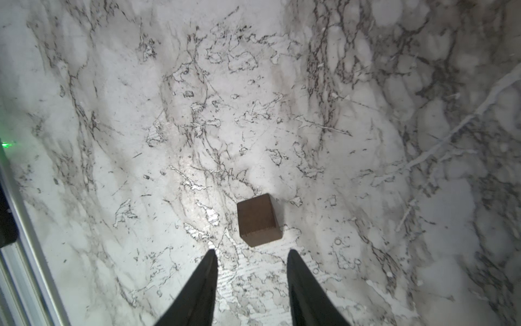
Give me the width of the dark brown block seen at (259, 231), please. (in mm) Around 30 mm
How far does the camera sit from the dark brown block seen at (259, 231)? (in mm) Around 139 mm
